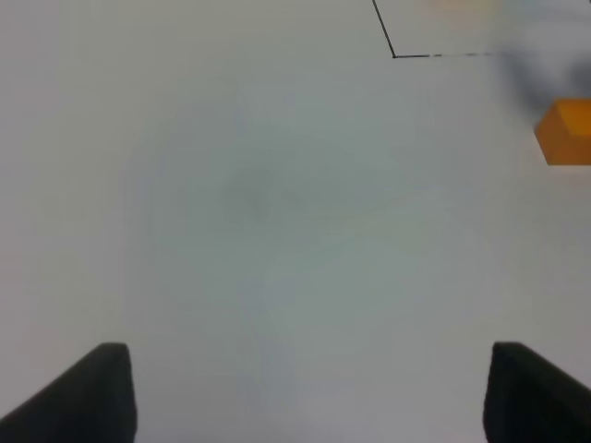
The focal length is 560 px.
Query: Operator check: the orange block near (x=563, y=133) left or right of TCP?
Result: right
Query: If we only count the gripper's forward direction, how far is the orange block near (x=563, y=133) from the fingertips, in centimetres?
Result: 32.4 centimetres
